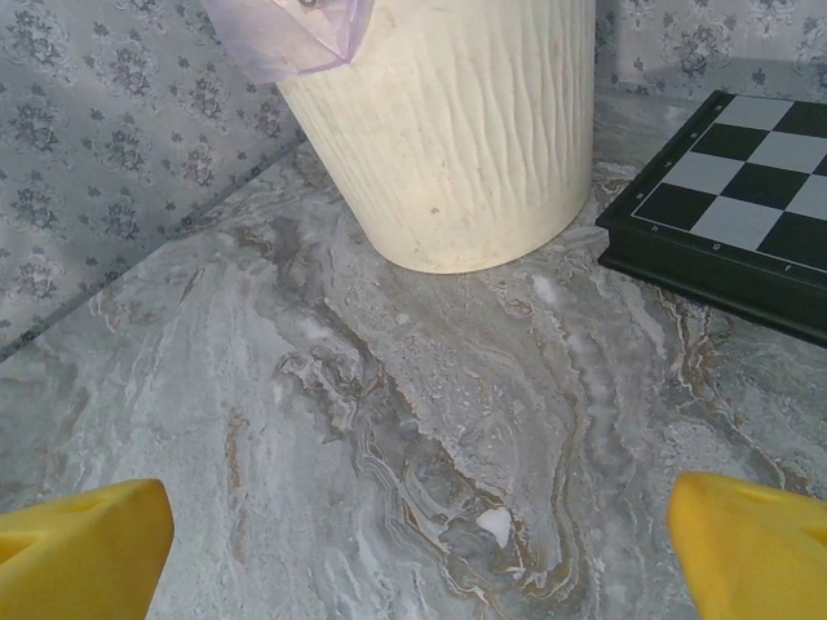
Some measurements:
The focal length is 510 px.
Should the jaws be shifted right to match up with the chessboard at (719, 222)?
Yep
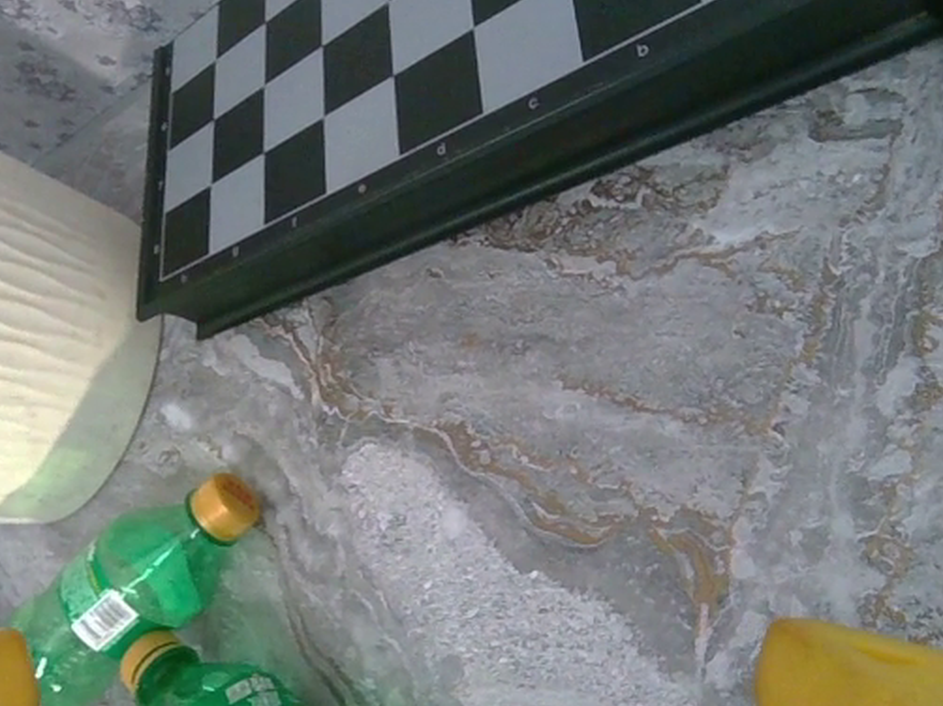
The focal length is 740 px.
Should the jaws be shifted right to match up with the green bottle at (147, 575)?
Nope
